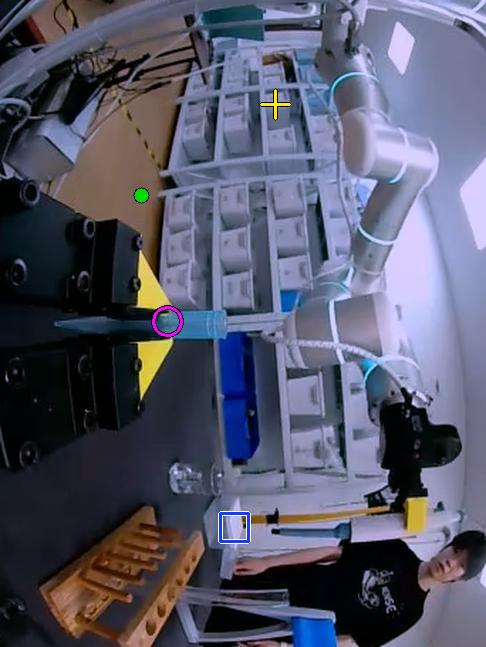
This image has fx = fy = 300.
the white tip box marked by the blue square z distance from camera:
0.60 metres.
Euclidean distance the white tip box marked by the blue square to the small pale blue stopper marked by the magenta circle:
0.68 metres.
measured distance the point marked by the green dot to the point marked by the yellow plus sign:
1.66 metres.
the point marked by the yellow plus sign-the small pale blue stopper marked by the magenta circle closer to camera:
The small pale blue stopper marked by the magenta circle.
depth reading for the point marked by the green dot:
2.00 metres.
